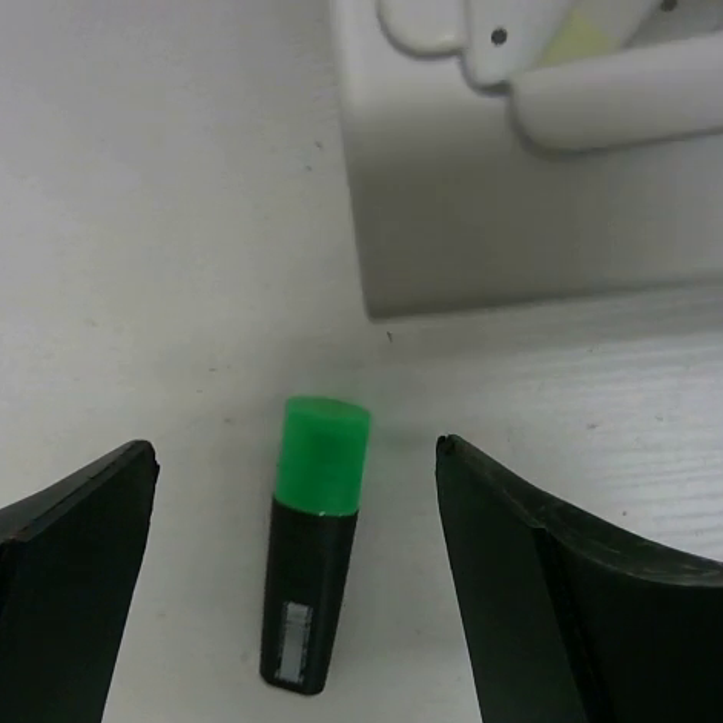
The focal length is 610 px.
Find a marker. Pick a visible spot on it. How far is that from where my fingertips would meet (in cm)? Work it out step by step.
Where the fingertips would meet: pixel (294, 451), depth ~ 14.9 cm
Marker: pixel (324, 430), depth ~ 18.0 cm
Ahead = object depth - fingertip depth = 18.0 - 14.9 = 3.1 cm
Right of the fingertips ~ 0.8 cm
Down from the fingertips ~ -0.2 cm
Distance = sqrt(ahead**2 + right**2 + down**2) = sqrt(3.1**2 + 0.8**2 + (-0.2)**2) = 3.2 cm
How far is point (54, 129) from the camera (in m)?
0.19
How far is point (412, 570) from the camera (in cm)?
20.1
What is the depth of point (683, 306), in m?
0.16
